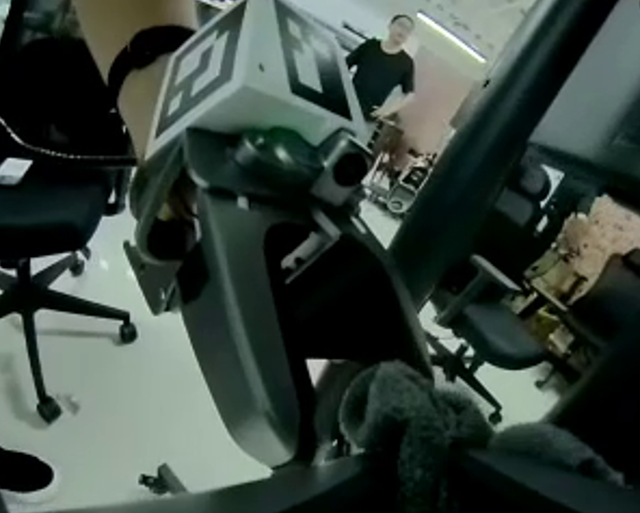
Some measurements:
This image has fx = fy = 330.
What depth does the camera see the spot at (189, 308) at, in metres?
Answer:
The distance between the lens and the spot at (189, 308) is 0.113 m.
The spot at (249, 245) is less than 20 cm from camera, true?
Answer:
yes
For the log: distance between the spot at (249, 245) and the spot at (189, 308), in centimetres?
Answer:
The segment joining the spot at (249, 245) and the spot at (189, 308) has a length of 2.9 cm.
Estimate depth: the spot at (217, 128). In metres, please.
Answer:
From the lens, the spot at (217, 128) is about 0.123 m away.
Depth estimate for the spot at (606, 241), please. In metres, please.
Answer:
The distance from the camera to the spot at (606, 241) is 2.091 m.
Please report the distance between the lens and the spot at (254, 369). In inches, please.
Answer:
The depth of the spot at (254, 369) is 3.6 in.
